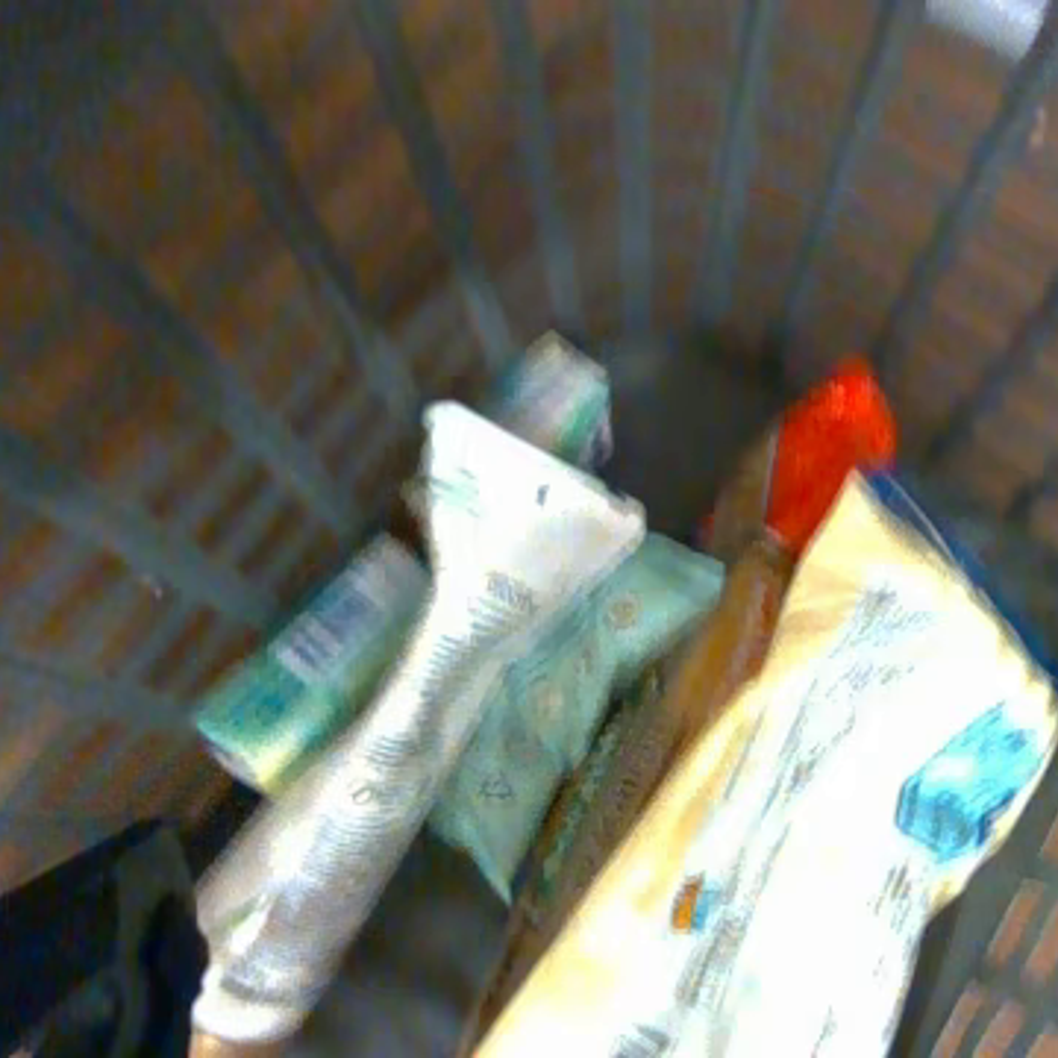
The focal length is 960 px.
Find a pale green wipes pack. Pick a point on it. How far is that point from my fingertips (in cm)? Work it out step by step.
Where the fingertips would meet: at (662, 869), depth ≈ 9.5 cm
Pale green wipes pack: at (639, 612), depth ≈ 30.1 cm
Forward = object depth - fingertip depth = 30.1 - 9.5 = 20.6 cm
Right of the fingertips ≈ -0.9 cm
Down from the fingertips ≈ -0.8 cm
Distance = √(forward² + right² + down²) = √(20.6² + (-0.9)² + (-0.8)²) = 20.6 cm
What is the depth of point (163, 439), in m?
0.194
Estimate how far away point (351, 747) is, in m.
0.251
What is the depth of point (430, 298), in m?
0.249
